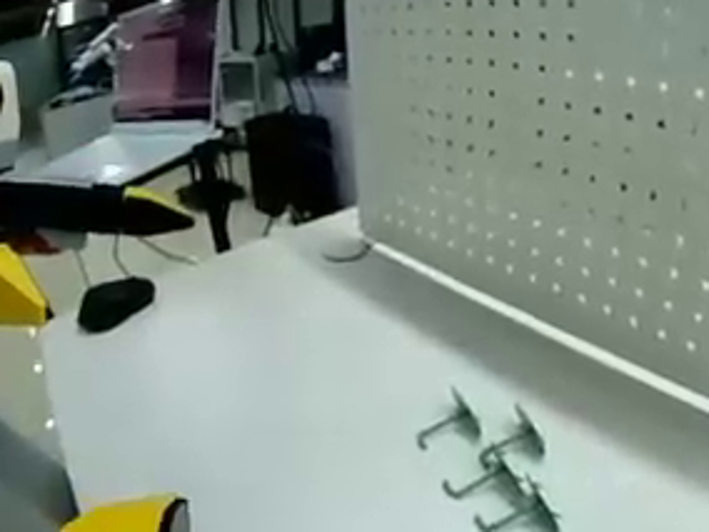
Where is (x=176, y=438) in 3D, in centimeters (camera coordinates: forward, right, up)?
(37.7, -14.2, -13.0)

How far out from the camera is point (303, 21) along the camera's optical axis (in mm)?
5089

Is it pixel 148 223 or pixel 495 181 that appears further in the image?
pixel 495 181

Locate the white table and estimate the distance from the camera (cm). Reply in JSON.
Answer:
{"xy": [305, 393], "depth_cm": 41.5}

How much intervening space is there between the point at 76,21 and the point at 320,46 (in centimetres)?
373.8

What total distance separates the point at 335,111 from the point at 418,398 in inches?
94.59

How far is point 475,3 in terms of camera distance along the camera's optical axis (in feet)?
1.27

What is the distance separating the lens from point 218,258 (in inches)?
26.20

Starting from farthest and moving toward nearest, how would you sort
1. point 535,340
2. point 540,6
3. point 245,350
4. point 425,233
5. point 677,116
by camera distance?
point 425,233 > point 245,350 > point 535,340 > point 540,6 > point 677,116

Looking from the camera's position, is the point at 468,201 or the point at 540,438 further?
the point at 468,201

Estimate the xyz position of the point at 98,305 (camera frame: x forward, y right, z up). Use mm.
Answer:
(528, -283, -43)

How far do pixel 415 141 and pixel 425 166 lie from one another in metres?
0.03

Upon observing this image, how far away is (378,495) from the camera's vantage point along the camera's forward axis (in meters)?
0.31

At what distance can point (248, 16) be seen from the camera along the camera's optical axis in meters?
5.29

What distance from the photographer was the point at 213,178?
950 millimetres

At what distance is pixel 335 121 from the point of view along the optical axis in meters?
2.64

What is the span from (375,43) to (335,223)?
27.7 cm

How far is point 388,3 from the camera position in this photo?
18.81 inches
